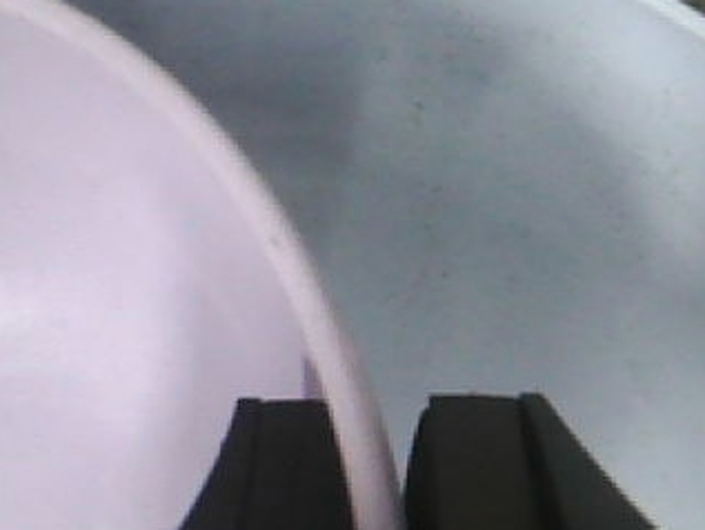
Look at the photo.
Of the two, pixel <143, 415> and pixel <247, 513>, which is closest to the camera?
1) pixel <143, 415>
2) pixel <247, 513>
2)
quick check: pixel <201, 185> or pixel <54, 212> closer to cam?
1) pixel <201, 185>
2) pixel <54, 212>
1)
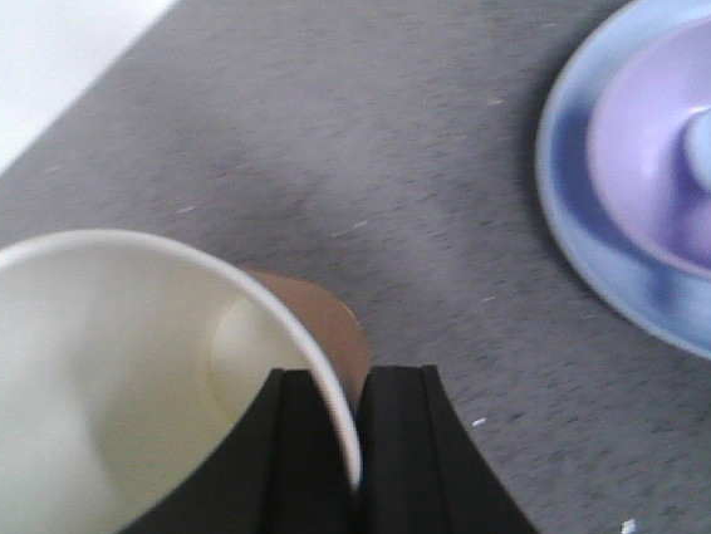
Of the two, pixel <209, 236> and pixel <69, 274>, which is closest to the camera?
1) pixel <69, 274>
2) pixel <209, 236>
1)
